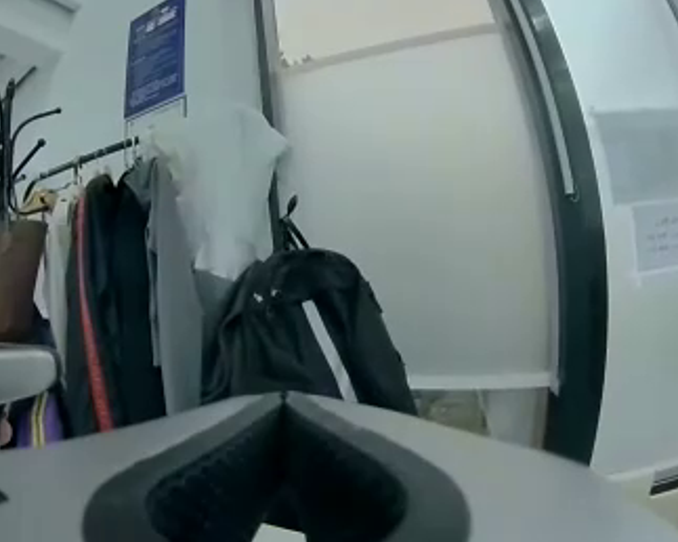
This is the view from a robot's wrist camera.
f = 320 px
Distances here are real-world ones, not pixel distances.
Q1. Can you measure pixel <61, 36> to pixel <301, 240>?
A1. Around 174.6 cm.

Q2. Can you measure pixel <383, 146> to pixel <150, 253>?
A2. Around 82.8 cm.

Q3. Can you measure pixel <24, 78> to pixel <103, 259>?
A3. Around 180.9 cm.

Q4. How far away does pixel <103, 259> sit from the point where this was shot?
A4. Around 54.3 cm.

Q5. Tell me if pixel <61, 36> is beyond 40 cm from the camera. Write 1 for yes and 0 for no.
A5. 1

Q6. What's the z-distance of pixel <150, 253> from the camera?
A6. Around 55.0 cm.

Q7. From the camera's viewpoint, is pixel <301, 240> closer in than pixel <24, 78>? Write 1 for yes and 0 for no.
A7. 1

